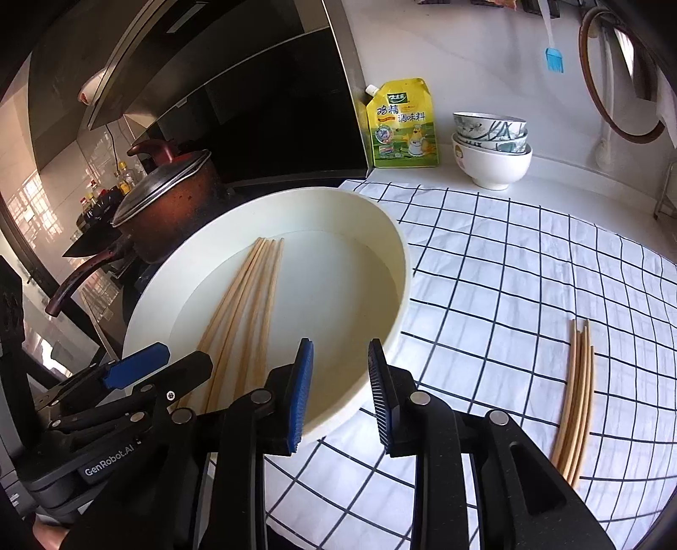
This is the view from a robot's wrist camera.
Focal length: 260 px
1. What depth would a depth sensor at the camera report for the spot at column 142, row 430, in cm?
roughly 6.5 cm
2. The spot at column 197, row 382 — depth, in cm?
roughly 12.4 cm
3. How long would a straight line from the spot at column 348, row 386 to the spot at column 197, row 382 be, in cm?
roughly 10.5 cm
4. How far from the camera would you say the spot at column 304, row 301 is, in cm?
roughly 24.5 cm
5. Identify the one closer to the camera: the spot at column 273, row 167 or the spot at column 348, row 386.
the spot at column 348, row 386
